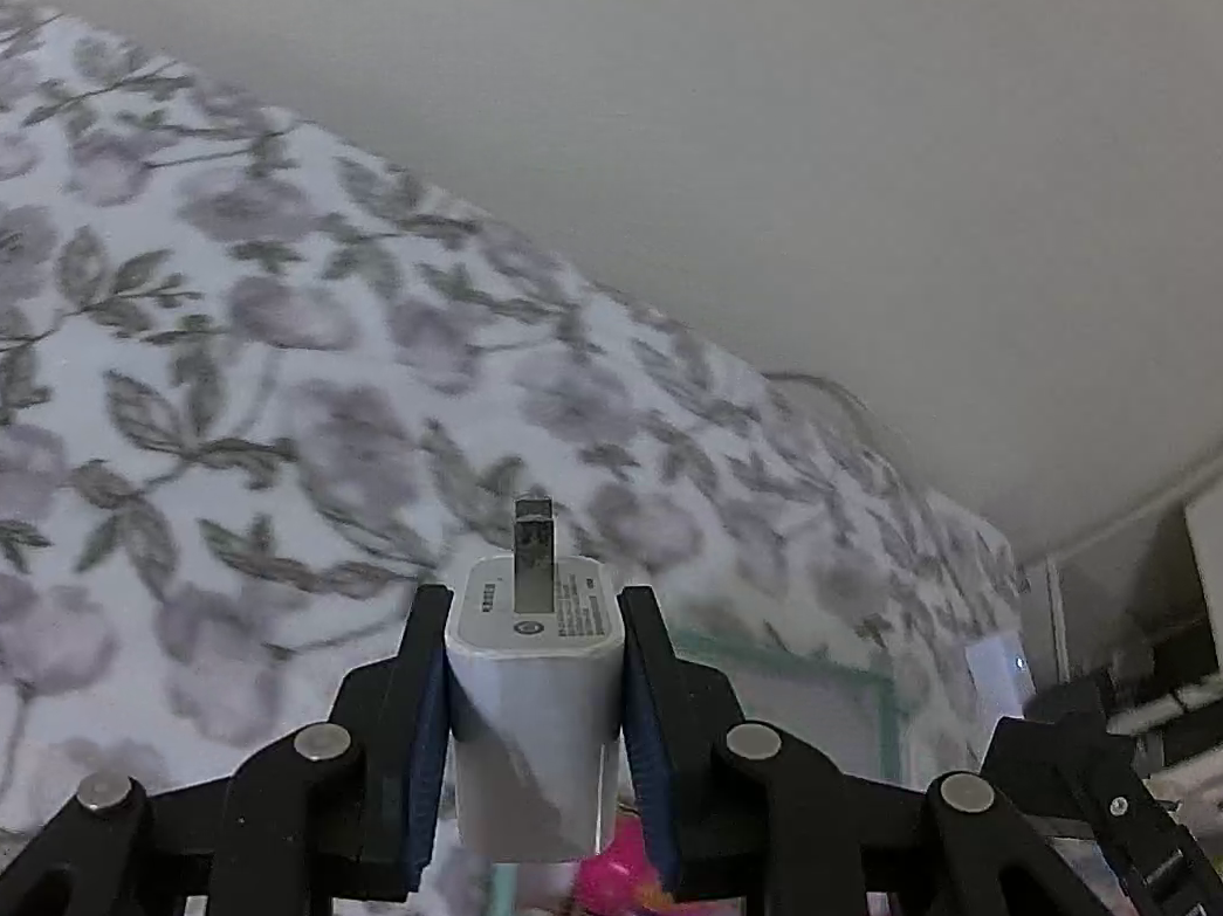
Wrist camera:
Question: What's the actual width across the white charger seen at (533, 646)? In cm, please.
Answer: ~2.5 cm.

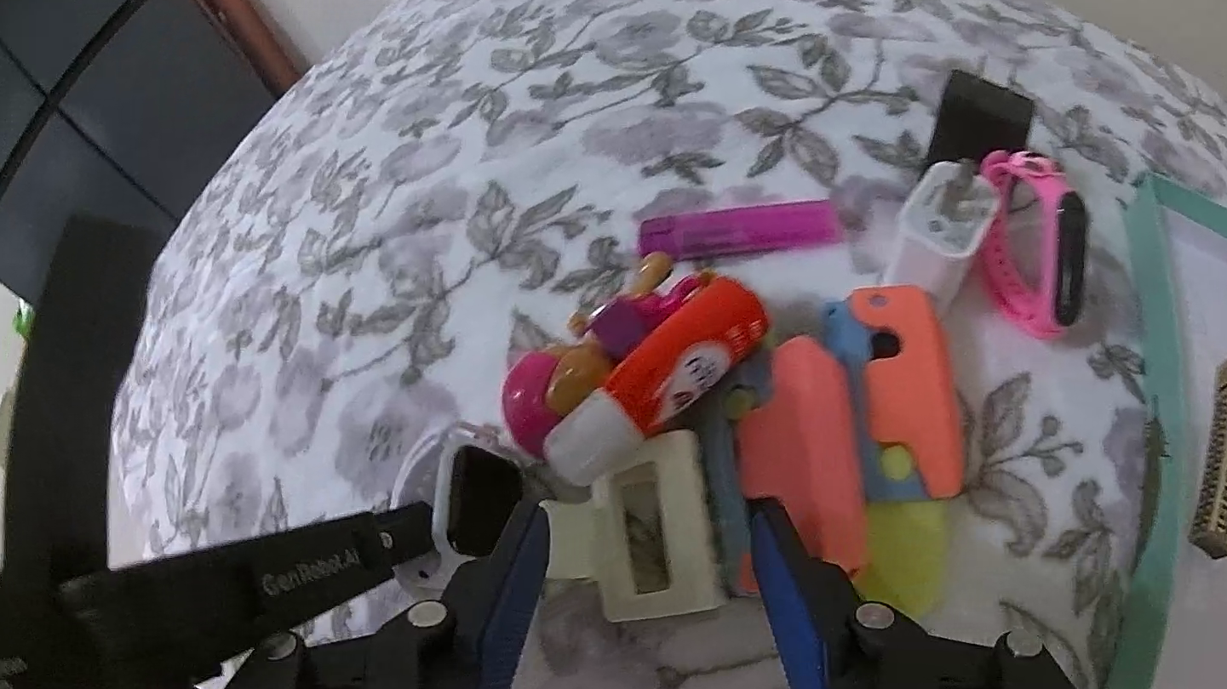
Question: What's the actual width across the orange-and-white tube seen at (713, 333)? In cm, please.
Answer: ~2.1 cm.

